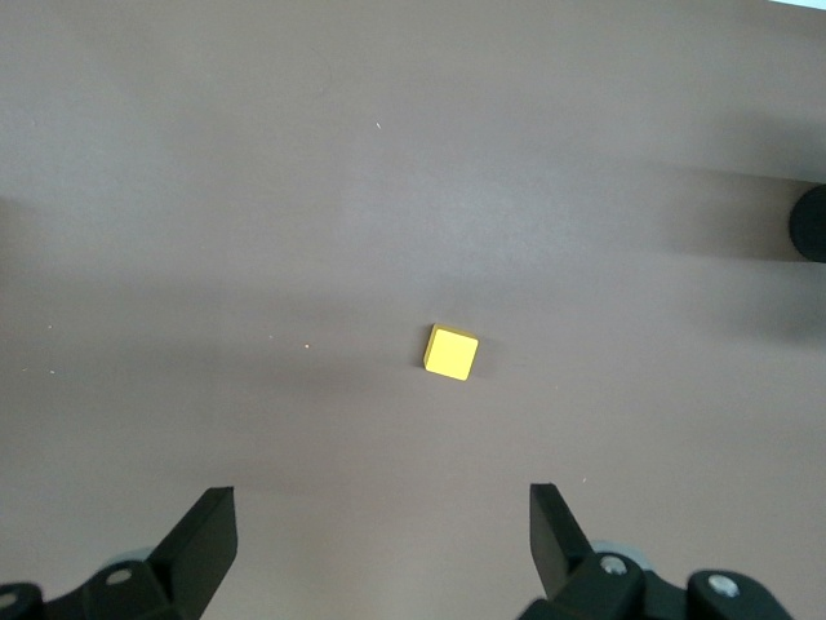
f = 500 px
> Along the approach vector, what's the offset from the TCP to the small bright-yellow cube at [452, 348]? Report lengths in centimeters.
The small bright-yellow cube at [452, 348] is 40.4 cm ahead.
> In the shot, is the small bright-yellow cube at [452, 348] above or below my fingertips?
In the shot, the small bright-yellow cube at [452, 348] is above the fingertips.
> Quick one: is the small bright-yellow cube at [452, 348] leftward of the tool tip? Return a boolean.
false
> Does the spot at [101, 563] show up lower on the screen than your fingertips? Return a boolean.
True.
